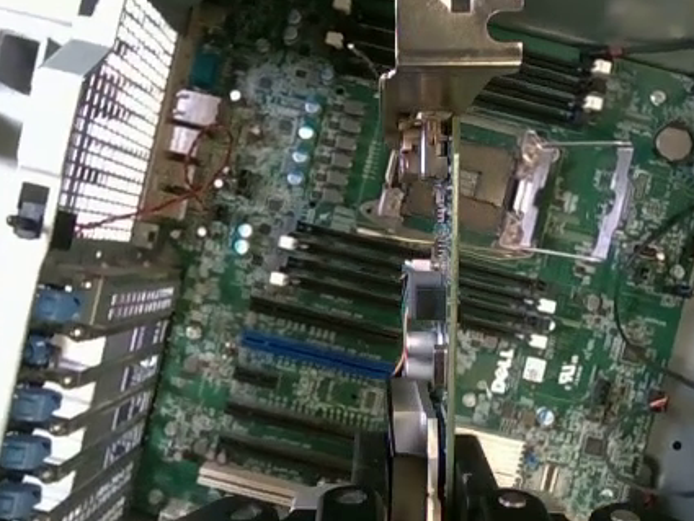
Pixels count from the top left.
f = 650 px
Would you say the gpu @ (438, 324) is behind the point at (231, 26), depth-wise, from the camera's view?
No
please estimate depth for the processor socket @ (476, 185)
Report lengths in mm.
365
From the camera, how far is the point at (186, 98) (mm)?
345
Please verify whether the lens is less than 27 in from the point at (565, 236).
Yes
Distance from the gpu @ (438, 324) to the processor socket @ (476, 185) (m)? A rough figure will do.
0.23
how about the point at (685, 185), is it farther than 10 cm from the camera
Yes
